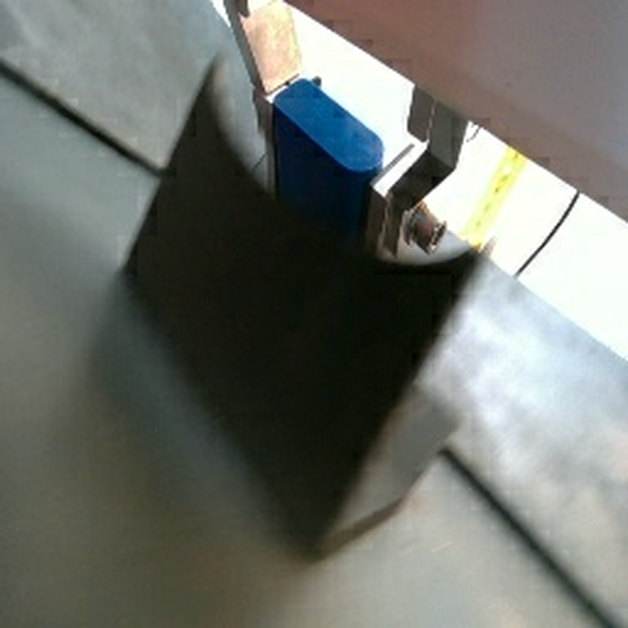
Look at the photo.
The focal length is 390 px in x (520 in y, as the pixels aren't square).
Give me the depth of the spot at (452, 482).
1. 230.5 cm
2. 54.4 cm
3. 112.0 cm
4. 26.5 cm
4
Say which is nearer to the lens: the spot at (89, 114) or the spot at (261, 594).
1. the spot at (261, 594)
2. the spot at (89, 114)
1
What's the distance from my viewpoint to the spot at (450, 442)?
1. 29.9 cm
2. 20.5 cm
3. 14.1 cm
1
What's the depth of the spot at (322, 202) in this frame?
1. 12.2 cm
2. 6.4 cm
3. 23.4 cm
1
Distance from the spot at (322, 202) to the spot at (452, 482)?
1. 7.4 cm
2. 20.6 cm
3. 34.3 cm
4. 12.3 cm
2
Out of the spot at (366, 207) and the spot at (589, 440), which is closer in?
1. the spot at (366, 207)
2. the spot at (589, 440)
1
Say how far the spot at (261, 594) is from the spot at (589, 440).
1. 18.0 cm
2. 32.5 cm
2
